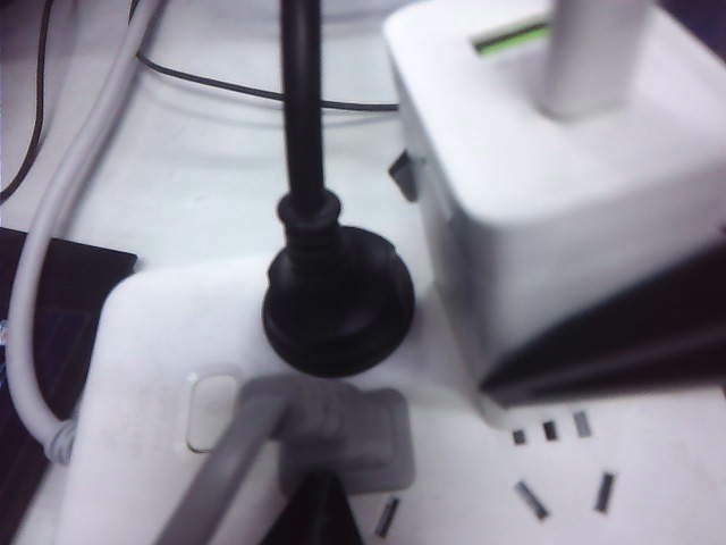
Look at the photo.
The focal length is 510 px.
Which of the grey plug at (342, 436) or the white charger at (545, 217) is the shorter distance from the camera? the white charger
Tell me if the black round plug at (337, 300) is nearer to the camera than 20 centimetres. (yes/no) yes
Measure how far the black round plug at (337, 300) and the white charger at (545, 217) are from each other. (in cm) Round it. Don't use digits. six centimetres
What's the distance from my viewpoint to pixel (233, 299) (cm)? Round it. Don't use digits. thirteen centimetres
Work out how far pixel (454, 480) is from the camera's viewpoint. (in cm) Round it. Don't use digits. ten centimetres
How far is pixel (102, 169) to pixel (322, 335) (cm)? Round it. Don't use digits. sixteen centimetres
